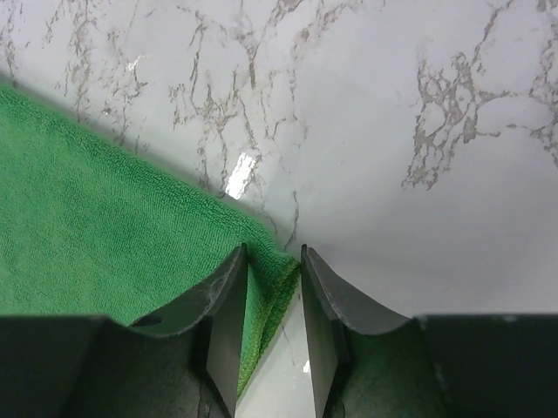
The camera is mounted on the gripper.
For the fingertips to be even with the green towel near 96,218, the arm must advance 3 cm.
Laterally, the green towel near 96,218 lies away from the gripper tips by 9 cm left.
